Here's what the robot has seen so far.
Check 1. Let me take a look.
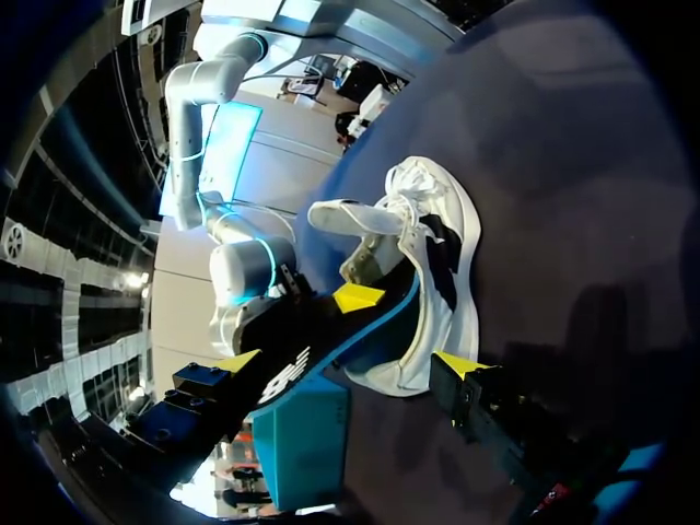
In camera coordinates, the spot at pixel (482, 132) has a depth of 22 centimetres.
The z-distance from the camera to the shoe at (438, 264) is 19 centimetres.
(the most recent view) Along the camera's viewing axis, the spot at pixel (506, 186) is 19 centimetres out.
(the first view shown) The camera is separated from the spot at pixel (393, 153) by 41 centimetres.
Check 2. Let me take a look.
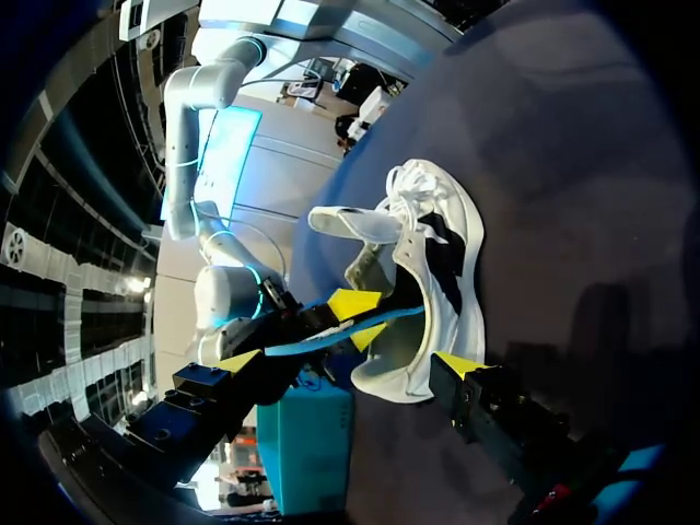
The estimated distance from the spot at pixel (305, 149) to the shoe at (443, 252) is 273 centimetres.
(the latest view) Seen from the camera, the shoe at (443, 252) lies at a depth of 19 centimetres.
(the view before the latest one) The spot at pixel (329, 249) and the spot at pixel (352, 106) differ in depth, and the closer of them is the spot at pixel (329, 249).
